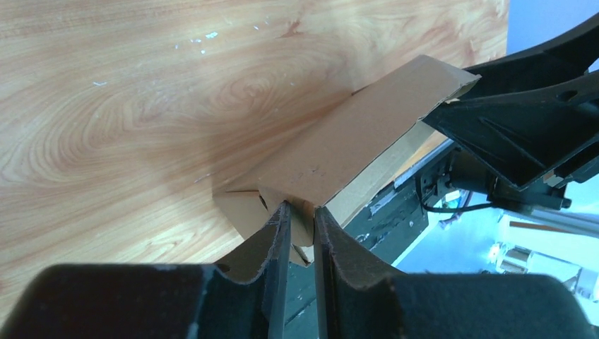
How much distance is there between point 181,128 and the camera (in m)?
0.21

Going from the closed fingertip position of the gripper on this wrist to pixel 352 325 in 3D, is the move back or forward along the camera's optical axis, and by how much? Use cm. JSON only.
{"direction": "back", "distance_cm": 9.3}

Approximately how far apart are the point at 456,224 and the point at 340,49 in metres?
0.43

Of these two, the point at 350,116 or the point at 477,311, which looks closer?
the point at 477,311

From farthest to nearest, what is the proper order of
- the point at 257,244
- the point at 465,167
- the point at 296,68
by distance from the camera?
the point at 465,167, the point at 296,68, the point at 257,244

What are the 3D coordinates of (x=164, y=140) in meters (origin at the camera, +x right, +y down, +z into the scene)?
(-0.095, -0.022, 0.206)

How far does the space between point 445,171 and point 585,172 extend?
11.28 inches

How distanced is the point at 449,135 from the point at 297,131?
0.418ft

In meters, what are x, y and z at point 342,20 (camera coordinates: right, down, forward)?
(0.036, -0.145, 0.290)

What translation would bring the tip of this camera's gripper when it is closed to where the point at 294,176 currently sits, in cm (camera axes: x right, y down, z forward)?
(-0.4, -1.5, 0.8)

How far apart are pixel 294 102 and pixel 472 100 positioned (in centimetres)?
14.1

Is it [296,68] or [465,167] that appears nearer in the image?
[296,68]

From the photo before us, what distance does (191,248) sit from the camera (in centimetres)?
23.4

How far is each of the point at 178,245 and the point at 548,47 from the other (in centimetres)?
29.3

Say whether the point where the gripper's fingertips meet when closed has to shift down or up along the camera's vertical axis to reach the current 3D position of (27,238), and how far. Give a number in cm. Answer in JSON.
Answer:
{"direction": "down", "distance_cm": 1.9}

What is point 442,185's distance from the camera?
47.3 centimetres

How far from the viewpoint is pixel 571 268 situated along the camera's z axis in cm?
67.2

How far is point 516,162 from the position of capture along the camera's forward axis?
20.1 cm

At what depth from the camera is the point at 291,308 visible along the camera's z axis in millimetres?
315

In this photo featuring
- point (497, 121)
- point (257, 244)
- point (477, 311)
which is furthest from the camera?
point (497, 121)

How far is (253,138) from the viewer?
251mm

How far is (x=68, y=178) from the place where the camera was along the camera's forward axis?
0.17 m

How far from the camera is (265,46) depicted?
0.793 feet

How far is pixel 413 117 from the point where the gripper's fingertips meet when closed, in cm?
9.1

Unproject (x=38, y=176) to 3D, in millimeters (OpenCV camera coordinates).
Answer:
(-147, 2, 166)

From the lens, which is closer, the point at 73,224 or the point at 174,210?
the point at 73,224

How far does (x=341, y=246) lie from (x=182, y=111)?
0.540ft
